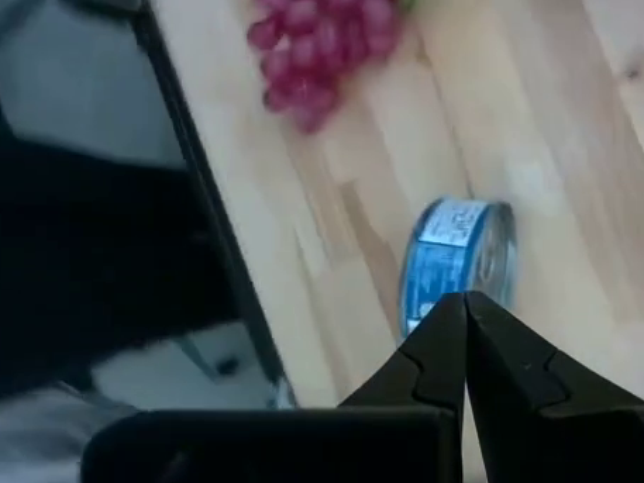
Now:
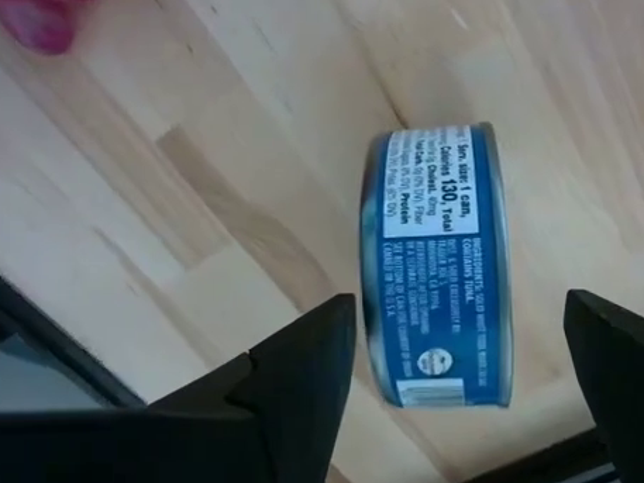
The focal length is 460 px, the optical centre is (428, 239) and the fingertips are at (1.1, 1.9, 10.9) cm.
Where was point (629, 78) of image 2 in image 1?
[623, 200]
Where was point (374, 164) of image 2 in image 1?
[431, 208]
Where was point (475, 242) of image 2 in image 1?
[462, 251]
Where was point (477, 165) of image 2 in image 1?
[479, 217]
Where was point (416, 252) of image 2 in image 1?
[433, 250]
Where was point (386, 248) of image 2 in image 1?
[420, 245]
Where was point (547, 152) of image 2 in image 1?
[564, 241]
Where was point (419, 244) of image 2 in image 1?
[435, 246]
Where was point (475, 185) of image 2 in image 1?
[474, 225]
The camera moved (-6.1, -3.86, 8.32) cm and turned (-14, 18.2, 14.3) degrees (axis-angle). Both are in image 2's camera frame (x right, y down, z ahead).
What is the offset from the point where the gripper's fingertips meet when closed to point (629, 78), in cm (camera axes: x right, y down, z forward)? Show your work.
Same point in image 1: (623, 200)
Lens distortion: small
Corrected for the turn = (623, 200) rotated by (14, -18.2, -14.3) degrees = (445, 60)
Parallax in x = 445 - 629 = -184 px
Pixels from centre = 445 - 428 = 17 px
Depth = (focal length · move right - pixels from centre · move ahead) / parallax = (460 · (-6.1) - 17 · 8.32) / (-184) = (-2806 - 141.44) / (-184) = -2947.44 / (-184) = 16.0 cm
Right of the camera = (x - centre x) · depth / focal length = (629 - 428) · 16.0 / 460 = 7.0 cm
Down from the camera = (y - centre y) · depth / focal length = (78 - 239) · 16.0 / 460 = -5.6 cm
From the fingertips = (right, down, depth) - fingertips = (7.0, -5.6, 16.0) - (1.1, 1.9, 10.9) = (5.9, -7.5, 5.1) cm
Between the fingers? no
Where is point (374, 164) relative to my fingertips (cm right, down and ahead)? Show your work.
Same point in image 1: (431, 208)
Lens distortion: small
Corrected for the turn = (431, 208) rotated by (14, -18.2, -14.3) degrees = (253, 106)
Parallax in x = 253 - 374 = -121 px
Pixels from centre = 253 - 428 = -175 px
Depth = (focal length · move right - pixels from centre · move ahead) / parallax = (460 · (-6.1) - (-175) · 8.32) / (-121) = (-2806 - (-1456)) / (-121) = -1350 / (-121) = 11.2 cm
Right of the camera = (x - centre x) · depth / focal length = (374 - 428) · 11.2 / 460 = -1.3 cm
Down from the camera = (y - centre y) · depth / focal length = (164 - 239) · 11.2 / 460 = -1.8 cm
From the fingertips = (right, down, depth) - fingertips = (-1.3, -1.8, 11.2) - (1.1, 1.9, 10.9) = (-2.4, -3.7, 0.3) cm
Between the fingers? no
